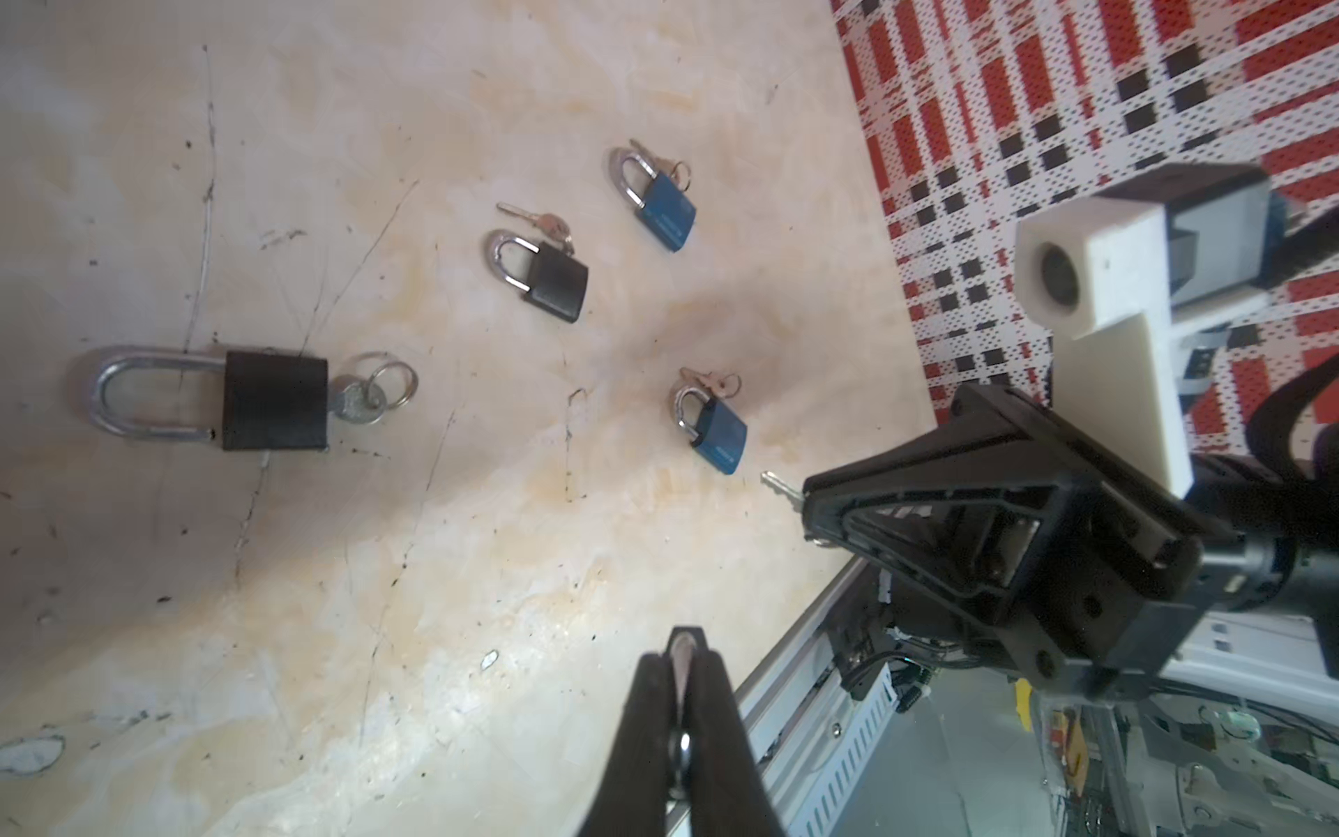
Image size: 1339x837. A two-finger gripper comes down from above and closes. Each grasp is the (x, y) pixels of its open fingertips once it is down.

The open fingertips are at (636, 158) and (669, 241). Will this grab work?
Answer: No

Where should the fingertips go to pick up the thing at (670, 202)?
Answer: [[626, 241], [684, 181]]

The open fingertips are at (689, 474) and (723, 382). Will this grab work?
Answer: Yes

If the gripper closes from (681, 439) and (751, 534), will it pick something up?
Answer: No

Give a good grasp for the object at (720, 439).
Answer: [[696, 469], [721, 389]]

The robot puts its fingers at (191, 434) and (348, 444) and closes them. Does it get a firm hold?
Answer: Yes

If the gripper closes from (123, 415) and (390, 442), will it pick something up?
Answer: Yes

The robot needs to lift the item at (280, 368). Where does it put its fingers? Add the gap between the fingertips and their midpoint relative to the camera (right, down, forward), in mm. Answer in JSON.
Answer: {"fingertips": [[176, 401], [360, 407]], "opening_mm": 50, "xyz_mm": [-146, -3, 171]}

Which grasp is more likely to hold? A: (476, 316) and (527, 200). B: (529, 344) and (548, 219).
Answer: B

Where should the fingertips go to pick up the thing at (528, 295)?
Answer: [[520, 323], [548, 232]]

